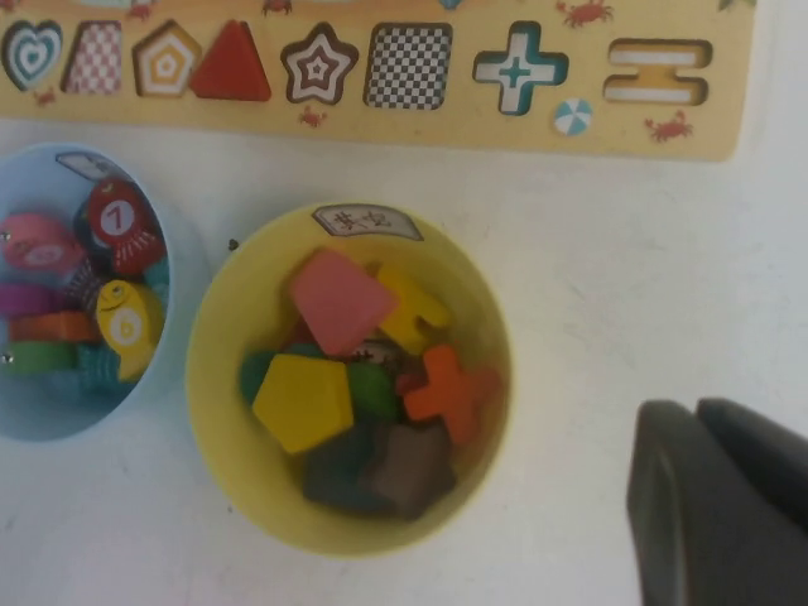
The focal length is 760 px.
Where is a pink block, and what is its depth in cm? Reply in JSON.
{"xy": [338, 302], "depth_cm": 28.6}
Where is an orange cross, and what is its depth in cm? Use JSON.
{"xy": [445, 393], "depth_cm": 27.0}
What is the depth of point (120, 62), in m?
0.358
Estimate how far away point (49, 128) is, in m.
0.370
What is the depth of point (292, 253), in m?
0.290
